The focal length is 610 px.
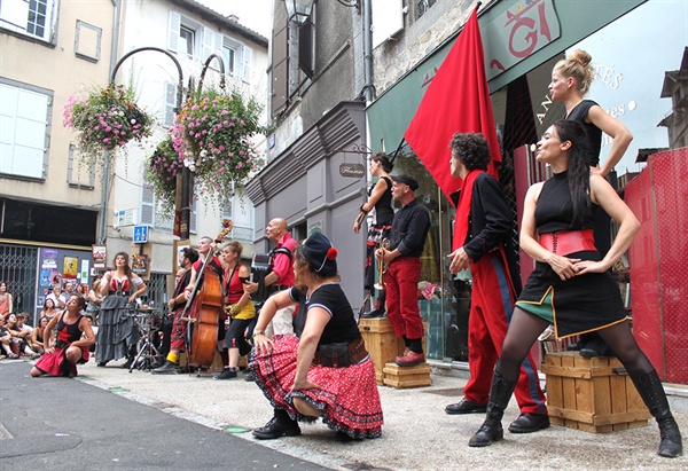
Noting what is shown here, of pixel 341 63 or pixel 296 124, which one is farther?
pixel 296 124

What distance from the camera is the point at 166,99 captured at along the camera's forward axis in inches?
1013

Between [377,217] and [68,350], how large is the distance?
439cm

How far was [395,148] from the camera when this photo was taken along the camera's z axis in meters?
8.63

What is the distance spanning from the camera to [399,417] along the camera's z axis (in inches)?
170

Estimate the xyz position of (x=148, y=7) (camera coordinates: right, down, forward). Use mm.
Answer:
(-7943, -9271, 24969)

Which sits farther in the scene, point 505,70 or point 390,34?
point 390,34

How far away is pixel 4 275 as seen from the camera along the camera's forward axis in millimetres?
19453

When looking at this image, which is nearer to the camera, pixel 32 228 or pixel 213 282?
pixel 213 282

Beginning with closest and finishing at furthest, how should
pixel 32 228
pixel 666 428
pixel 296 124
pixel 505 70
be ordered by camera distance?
pixel 666 428, pixel 505 70, pixel 296 124, pixel 32 228

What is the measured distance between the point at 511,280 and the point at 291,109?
10.6m

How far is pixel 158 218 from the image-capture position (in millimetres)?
24891

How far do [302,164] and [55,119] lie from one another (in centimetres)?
1313

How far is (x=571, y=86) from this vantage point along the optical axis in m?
4.09

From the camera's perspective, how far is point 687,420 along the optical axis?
400 centimetres

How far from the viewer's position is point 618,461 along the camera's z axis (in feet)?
9.81

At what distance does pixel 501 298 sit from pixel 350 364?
42.0 inches

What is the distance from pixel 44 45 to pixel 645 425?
898 inches

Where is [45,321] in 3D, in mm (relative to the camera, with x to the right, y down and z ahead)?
(-6307, 1816, 12977)

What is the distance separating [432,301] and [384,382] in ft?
6.25

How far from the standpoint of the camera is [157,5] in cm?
2533

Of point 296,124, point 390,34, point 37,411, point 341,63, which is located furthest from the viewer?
point 296,124

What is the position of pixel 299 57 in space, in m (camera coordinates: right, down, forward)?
(-0.91, -3.67, 12.70)
